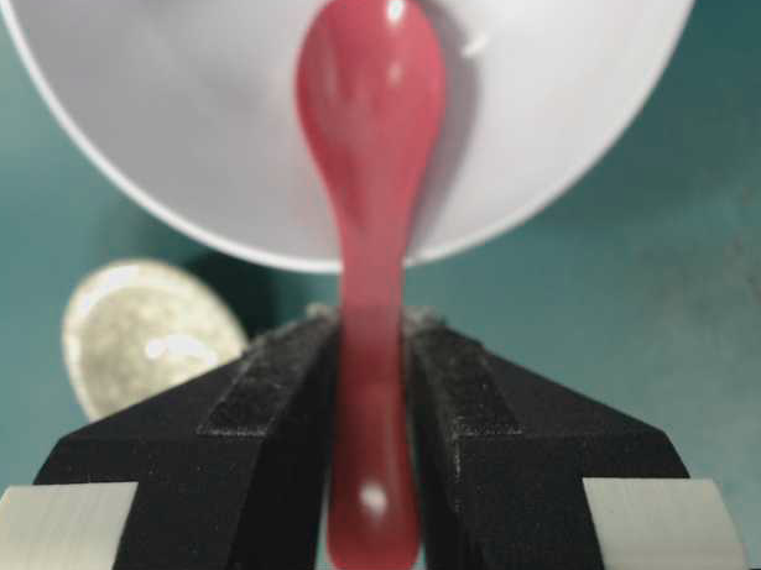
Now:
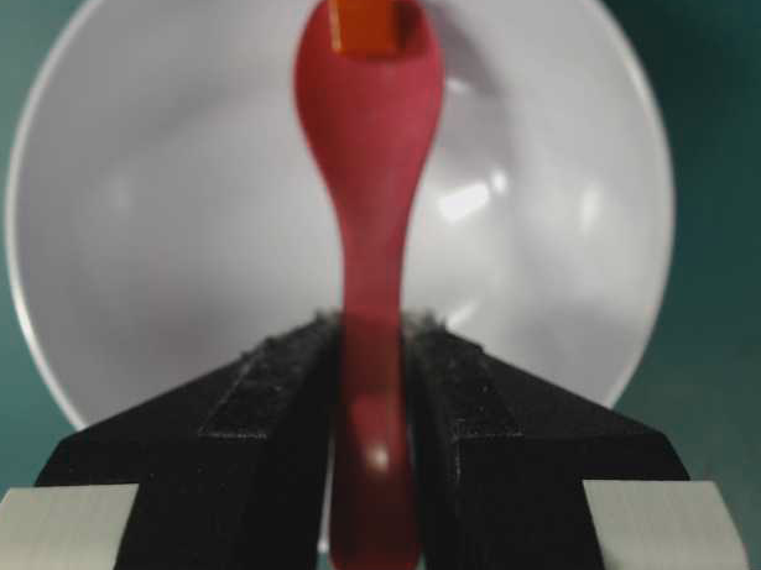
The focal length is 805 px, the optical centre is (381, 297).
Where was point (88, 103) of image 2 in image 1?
out of view
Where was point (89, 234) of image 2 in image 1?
out of view
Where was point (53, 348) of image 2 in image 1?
[45, 52]
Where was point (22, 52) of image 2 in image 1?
out of view
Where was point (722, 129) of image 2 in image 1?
out of view
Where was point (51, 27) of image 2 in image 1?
out of view
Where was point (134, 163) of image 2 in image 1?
out of view
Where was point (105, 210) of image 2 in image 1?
out of view
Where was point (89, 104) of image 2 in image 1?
out of view
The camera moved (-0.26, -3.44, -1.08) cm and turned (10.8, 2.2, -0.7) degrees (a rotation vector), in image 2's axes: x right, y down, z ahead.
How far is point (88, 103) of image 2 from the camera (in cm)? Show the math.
In image 1: out of view, so can't triangulate
Depth by eye ≈ 20.1 cm
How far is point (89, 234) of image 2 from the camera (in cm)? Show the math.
In image 1: out of view, so can't triangulate
Depth by eye ≈ 21.0 cm
